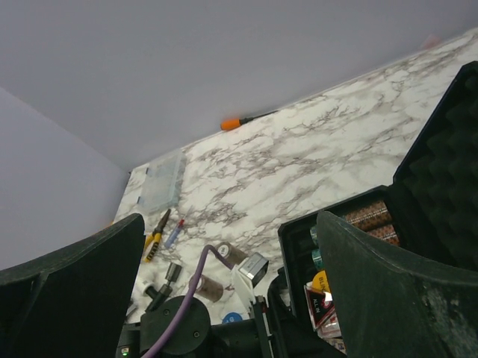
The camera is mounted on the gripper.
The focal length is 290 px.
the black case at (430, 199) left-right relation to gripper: Right.
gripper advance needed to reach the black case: 0.165 m.
